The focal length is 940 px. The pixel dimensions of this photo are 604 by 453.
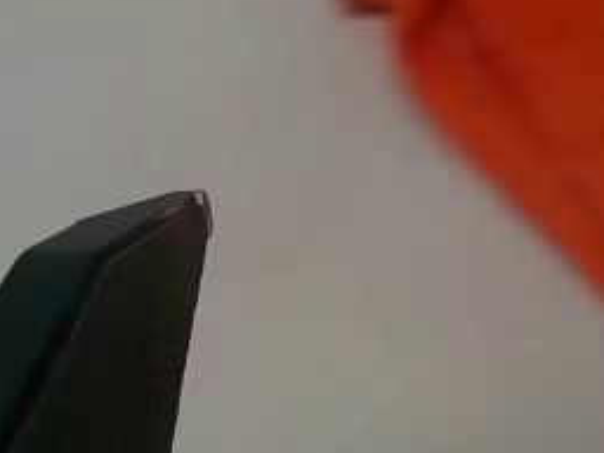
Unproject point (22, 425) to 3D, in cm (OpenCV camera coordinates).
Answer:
(-1.8, 1.3, 6.7)

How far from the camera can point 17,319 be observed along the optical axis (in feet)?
0.248

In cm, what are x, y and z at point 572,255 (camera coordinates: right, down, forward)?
(5.3, 0.6, 17.8)

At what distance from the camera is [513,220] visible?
0.192m

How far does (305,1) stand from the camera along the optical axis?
0.281 meters

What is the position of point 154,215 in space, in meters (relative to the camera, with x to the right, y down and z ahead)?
(-0.014, -0.001, 0.095)

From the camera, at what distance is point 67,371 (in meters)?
0.072

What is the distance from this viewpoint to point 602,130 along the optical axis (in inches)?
7.43

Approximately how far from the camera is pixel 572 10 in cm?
20.9

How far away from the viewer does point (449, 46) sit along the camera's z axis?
0.750 feet

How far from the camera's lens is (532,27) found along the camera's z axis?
21.2 cm

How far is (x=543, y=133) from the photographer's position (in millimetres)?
196
